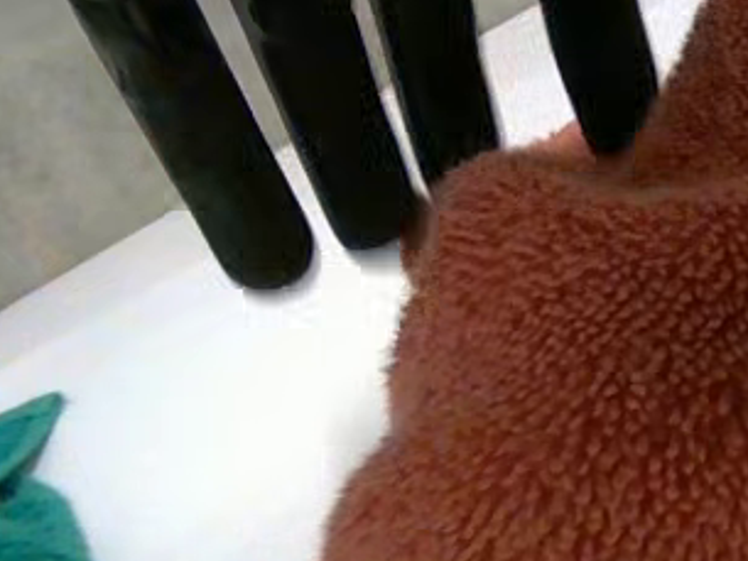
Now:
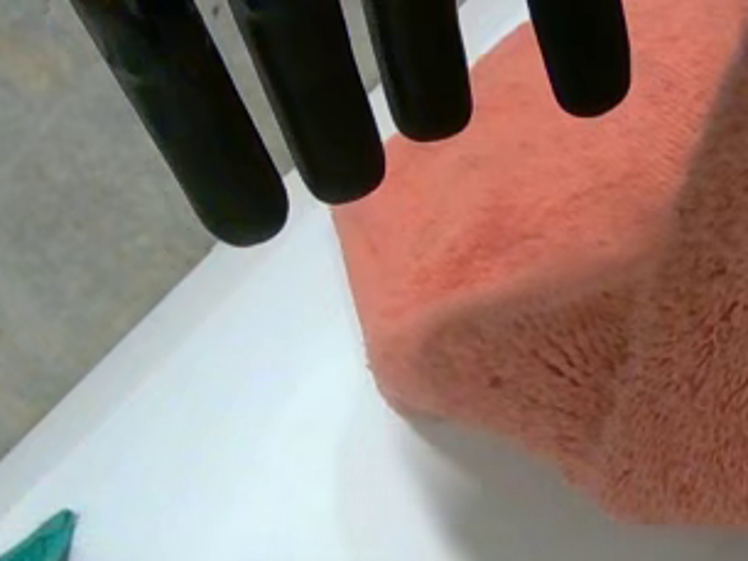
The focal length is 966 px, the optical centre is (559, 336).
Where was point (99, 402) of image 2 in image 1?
[123, 280]
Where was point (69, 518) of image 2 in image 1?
[58, 402]
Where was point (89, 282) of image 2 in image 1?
[147, 153]
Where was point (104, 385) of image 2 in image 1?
[133, 262]
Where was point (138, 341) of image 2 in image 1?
[178, 227]
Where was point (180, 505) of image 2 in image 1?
[162, 436]
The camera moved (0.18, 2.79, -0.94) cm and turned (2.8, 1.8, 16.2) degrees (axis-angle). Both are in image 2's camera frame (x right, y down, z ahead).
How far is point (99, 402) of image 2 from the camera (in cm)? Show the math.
In image 1: (123, 280)
Lens distortion: small
Corrected for the turn = (123, 280) rotated by (-2.8, -1.8, -16.2) degrees = (94, 456)
Shift in y = 456 − 402 = 54 px
Pixels from centre = 456 − 336 = 120 px
Depth = (focal length × move down − pixels from centre × move ahead) / shift = (966 × 2.79 − 120 × (-0.94)) / 54 = (2695.14 − (-112.8)) / 54 = 2807.94 / 54 = 52.0 cm
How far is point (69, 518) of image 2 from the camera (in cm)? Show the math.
In image 1: (58, 402)
Lens distortion: small
Corrected for the turn = (58, 402) rotated by (-2.8, -1.8, -16.2) degrees = (61, 596)
Shift in y = 596 − 518 = 78 px
Pixels from centre = 596 − 336 = 260 px
Depth = (focal length × move down − pixels from centre × move ahead) / shift = (966 × 2.79 − 260 × (-0.94)) / 78 = (2695.14 − (-244.4)) / 78 = 2939.54 / 78 = 37.7 cm
